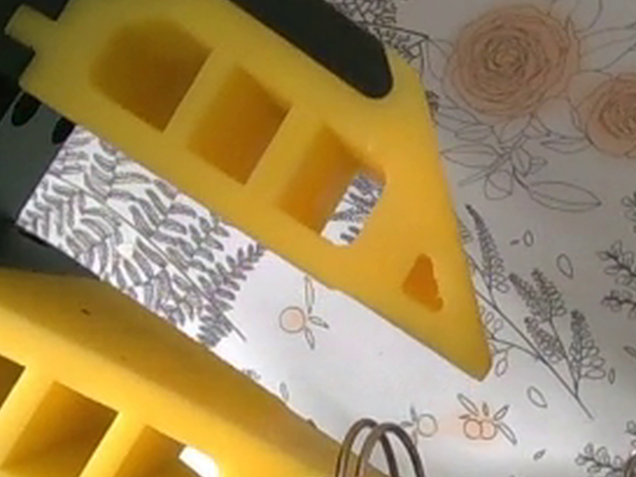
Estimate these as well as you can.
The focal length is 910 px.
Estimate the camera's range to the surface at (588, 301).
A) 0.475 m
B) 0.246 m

B

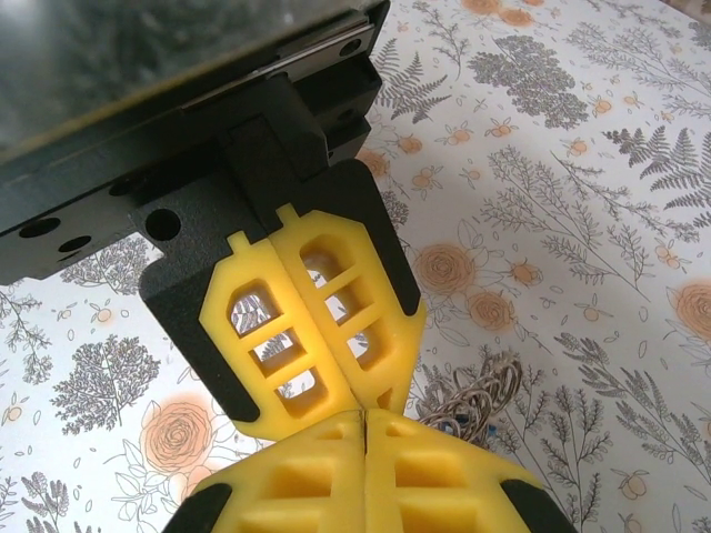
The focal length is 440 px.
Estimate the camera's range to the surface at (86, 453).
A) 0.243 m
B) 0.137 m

A

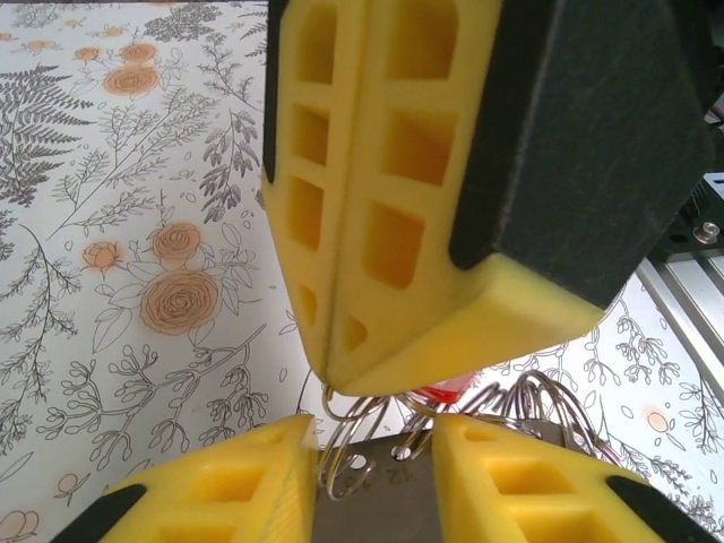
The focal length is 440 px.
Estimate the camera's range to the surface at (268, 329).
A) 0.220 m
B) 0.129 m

A

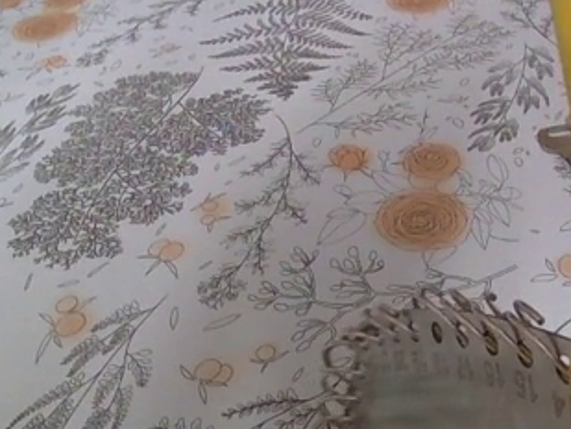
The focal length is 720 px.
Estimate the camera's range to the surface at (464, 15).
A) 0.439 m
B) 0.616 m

A

